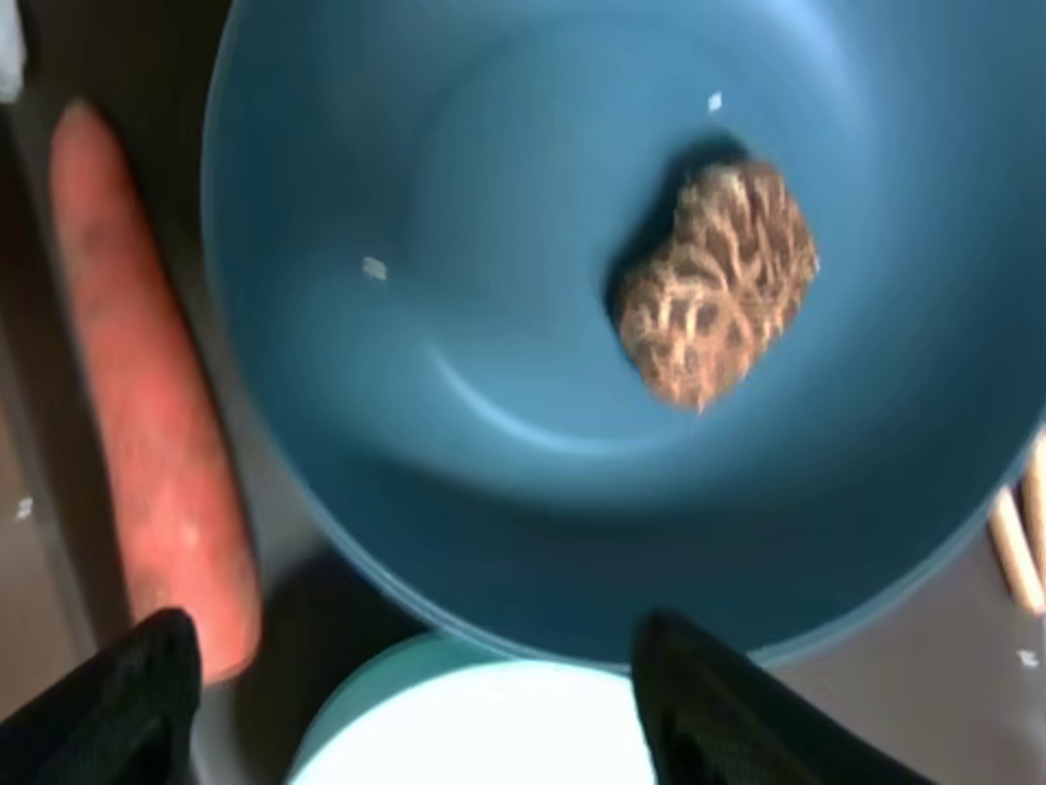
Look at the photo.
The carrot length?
close to 5.2 inches
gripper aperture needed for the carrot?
Something like 1.0 inches.
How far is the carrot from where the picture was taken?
Roughly 6.2 inches from the viewpoint.
